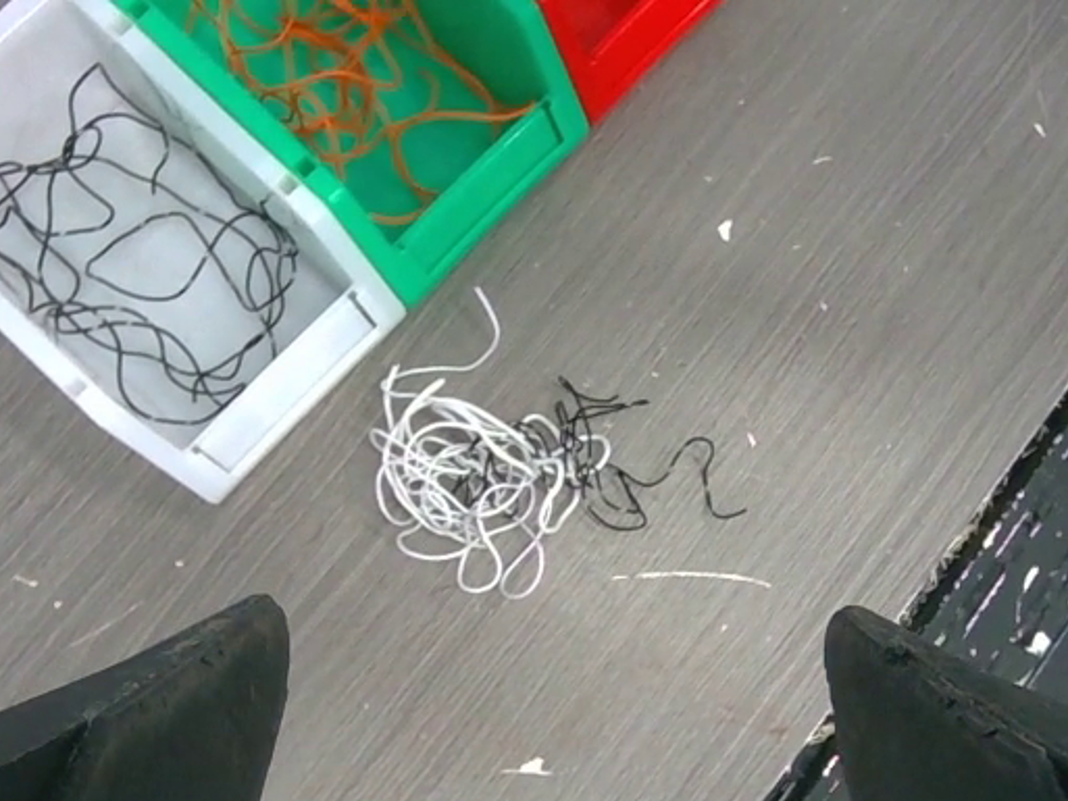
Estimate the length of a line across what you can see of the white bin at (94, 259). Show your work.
Real span: about 11.8 cm
Opposite edges: (15, 344), (228, 118)
Span in pixels = sqrt((228 - 15)^2 + (344 - 118)^2) = 311 px
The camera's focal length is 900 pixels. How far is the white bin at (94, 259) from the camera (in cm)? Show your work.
Depth = focal length * real span / span in pixels = 900 * 11.8 / 311 = 34.1 cm
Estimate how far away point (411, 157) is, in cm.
43.0
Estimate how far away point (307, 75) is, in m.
0.43
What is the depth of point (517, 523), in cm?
43.0
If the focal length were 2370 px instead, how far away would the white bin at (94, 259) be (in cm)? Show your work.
Depth = focal length * real span / span in pixels = 2370 * 11.8 / 311 = 89.9 cm
